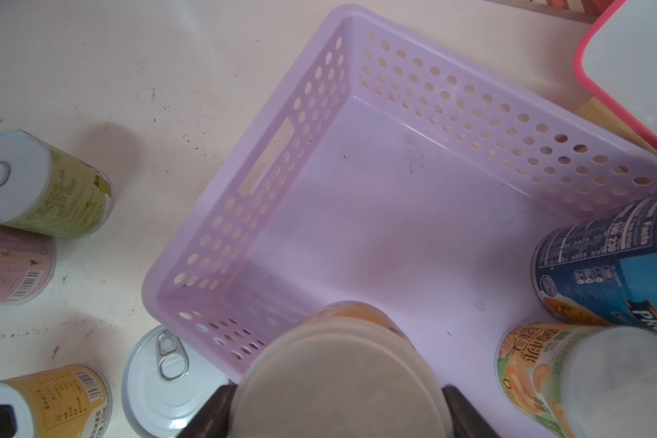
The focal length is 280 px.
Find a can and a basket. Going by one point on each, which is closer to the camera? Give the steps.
Can: at (32, 188), depth ≈ 22.1 cm
Basket: at (395, 181), depth ≈ 27.3 cm
Comparison: 22.1 < 27.3
Answer: can
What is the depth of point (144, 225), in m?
0.275
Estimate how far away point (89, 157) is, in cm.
29.1
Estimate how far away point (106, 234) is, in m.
0.274
